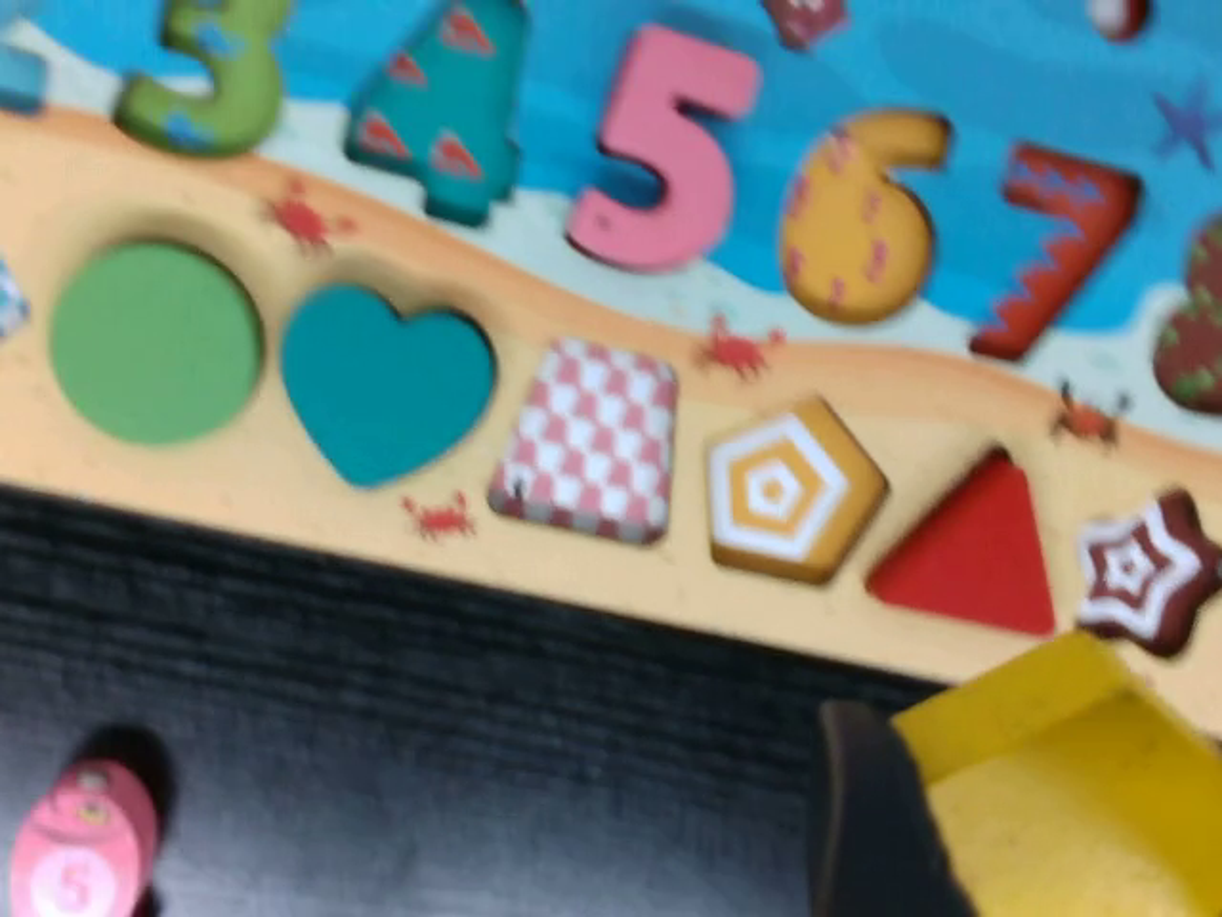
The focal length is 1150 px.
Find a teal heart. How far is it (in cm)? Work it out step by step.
Pixel: (388, 390)
Endpoints: (337, 286), (438, 455)
Apparent size = sqrt((438 - 337)^2 + (455 - 286)^2) = 197 px
Real size: about 3.4 cm
Depth = focal length * real size / apparent size = 1150 * 3.4 / 197 = 19.8 cm
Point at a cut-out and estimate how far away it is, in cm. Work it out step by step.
Pixel: (155, 325)
Endpoints: (52, 343), (260, 343)
Apparent size = 260 - 52 = 208 px
Real size: about 3.5 cm
Depth = focal length * real size / apparent size = 1150 * 3.5 / 208 = 19.4 cm
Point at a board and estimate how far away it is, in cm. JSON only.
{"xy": [659, 323], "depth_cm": 21.3}
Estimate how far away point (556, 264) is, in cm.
20.9
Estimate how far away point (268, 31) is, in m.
0.20
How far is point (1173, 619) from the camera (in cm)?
23.4
